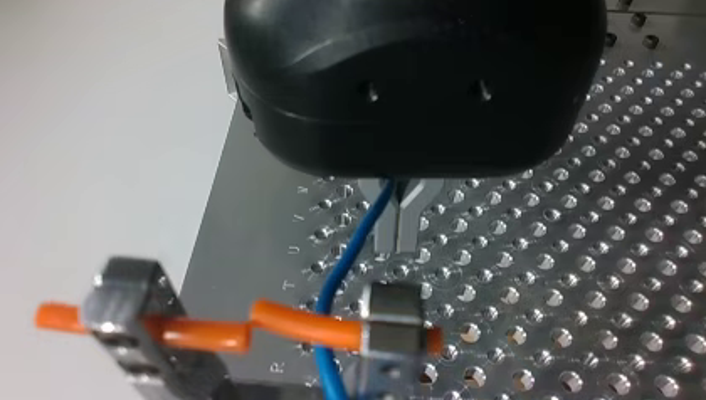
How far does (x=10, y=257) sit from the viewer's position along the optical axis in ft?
0.83

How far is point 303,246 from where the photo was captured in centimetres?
25.4

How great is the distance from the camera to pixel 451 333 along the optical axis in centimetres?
22.4

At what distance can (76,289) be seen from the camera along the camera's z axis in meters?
0.24

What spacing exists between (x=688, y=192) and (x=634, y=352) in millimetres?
114

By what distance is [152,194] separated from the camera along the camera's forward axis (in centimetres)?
28.2

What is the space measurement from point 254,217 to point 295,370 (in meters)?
0.09

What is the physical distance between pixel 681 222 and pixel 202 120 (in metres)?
0.28

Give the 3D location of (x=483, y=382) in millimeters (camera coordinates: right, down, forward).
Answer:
(54, 76, 211)

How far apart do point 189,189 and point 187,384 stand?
23.7 cm

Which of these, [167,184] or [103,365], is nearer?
[103,365]

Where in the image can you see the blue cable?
(358, 242)

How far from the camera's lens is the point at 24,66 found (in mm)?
364

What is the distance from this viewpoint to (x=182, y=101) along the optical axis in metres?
0.34

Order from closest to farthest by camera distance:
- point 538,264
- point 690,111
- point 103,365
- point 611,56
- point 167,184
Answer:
point 103,365, point 538,264, point 167,184, point 690,111, point 611,56

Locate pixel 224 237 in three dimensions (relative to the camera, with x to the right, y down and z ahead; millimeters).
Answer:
(-64, 19, 257)

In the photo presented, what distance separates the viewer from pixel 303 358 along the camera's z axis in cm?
21.6

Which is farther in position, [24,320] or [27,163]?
[27,163]
